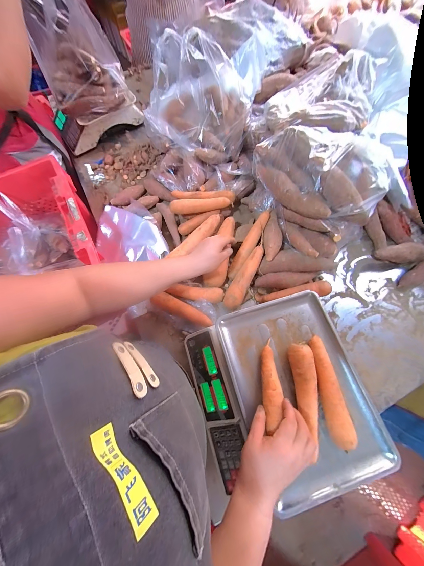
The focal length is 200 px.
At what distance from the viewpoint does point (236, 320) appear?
0.422 m

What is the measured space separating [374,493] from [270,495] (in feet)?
4.245

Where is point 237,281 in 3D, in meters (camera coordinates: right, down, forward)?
(0.067, -0.004, 0.517)

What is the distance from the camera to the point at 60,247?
58.6 cm

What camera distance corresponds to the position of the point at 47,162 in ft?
1.784

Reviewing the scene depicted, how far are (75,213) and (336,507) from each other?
5.500ft

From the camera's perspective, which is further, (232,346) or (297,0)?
(297,0)

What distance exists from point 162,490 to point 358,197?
0.587 meters

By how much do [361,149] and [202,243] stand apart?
40.4 centimetres

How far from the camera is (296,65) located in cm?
75.6

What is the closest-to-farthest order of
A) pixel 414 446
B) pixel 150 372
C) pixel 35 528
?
pixel 35 528, pixel 150 372, pixel 414 446

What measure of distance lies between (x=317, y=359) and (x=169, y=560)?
1.114 feet

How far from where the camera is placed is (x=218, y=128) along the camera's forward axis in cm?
57.1

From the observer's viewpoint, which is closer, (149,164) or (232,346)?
(232,346)

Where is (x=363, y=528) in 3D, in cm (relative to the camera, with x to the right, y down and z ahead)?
(71.0, 114.7, 92.4)

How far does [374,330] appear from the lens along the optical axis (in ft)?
1.706

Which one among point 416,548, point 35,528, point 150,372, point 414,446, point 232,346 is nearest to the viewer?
point 35,528

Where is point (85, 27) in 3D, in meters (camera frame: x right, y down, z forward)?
(-0.377, -0.762, 0.591)

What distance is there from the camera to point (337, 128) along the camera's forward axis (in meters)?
0.513

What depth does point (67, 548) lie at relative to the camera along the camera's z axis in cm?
12.3

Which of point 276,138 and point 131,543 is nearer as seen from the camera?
point 131,543

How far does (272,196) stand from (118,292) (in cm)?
46.5

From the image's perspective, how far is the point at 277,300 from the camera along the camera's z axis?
1.443 feet
